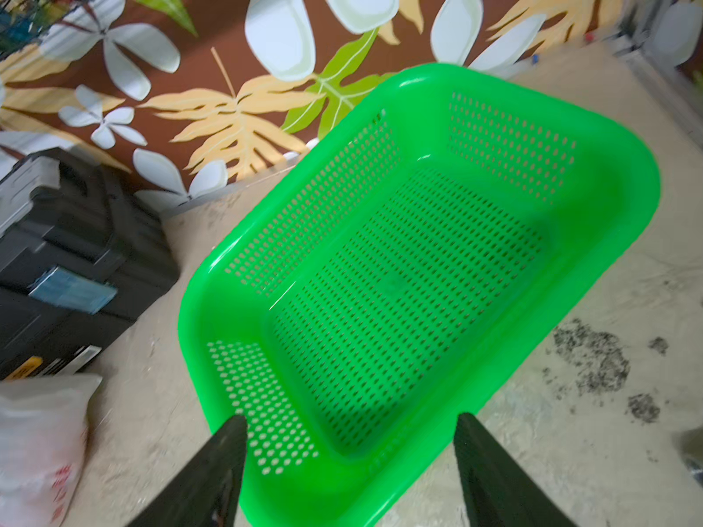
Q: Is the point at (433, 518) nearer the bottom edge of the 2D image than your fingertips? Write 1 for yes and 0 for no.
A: 1
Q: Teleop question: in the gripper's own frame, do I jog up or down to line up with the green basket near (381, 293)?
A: down
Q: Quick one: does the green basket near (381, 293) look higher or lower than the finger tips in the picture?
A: higher
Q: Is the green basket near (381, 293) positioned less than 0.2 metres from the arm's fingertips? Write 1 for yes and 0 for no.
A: 0
